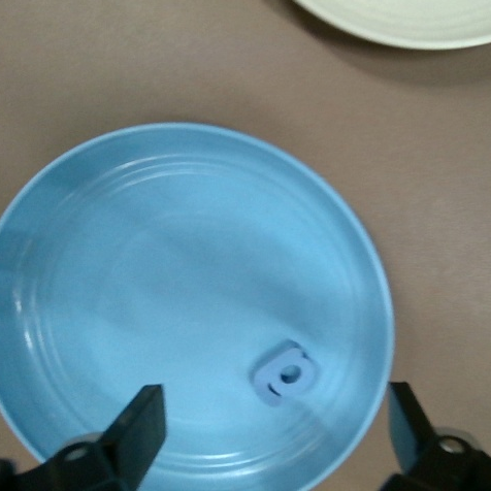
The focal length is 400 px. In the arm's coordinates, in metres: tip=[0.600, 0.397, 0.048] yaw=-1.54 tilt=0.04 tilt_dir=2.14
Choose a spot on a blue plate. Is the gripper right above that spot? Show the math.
Blue plate: pixel (95, 254)
Where the gripper would land: (284, 348)
Error right in the image ≈ -0.095 m
Error up in the image ≈ 0.051 m
Image right, in the arm's axes = (cos(yaw), sin(yaw)) = (cos(-1.54), sin(-1.54)) = (0.031, -1.000)
Image up, in the arm's axes = (-sin(yaw), cos(yaw)) = (1.000, 0.031)
Move = error right × image right + error up × image up = -0.095 × (0.031, -1.000) + 0.051 × (1.000, 0.031) = (0.048, 0.097) m
New position = tip + move = (0.600, 0.397) + (0.048, 0.097) = (0.648, 0.494) m
Distance to move = √(0.048² + 0.097²) = 0.108 m
Lined up (within 0.02 m)? 0.108 ≥ 0.02, so no
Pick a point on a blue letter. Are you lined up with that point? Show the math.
Blue letter: pixel (283, 373)
Where the gripper would land: (284, 348)
Error right in the image ≈ -0.001 m
Error up in the image ≈ -0.015 m
Image right, in the arm's axes = (cos(yaw), sin(yaw)) = (cos(-1.54), sin(-1.54)) = (0.031, -1.000)
Image up, in the arm's axes = (-sin(yaw), cos(yaw)) = (1.000, 0.031)
Move = error right × image right + error up × image up = -0.001 × (0.031, -1.000) + (-0.015) × (1.000, 0.031) = (-0.015, 0.001) m
New position = tip + move = (0.600, 0.397) + (-0.015, 0.001) = (0.585, 0.398) m
Distance to move = √((-0.015)² + 0.001²) = 0.015 m
Lined up (within 0.02 m)? 0.015 < 0.02, so yes
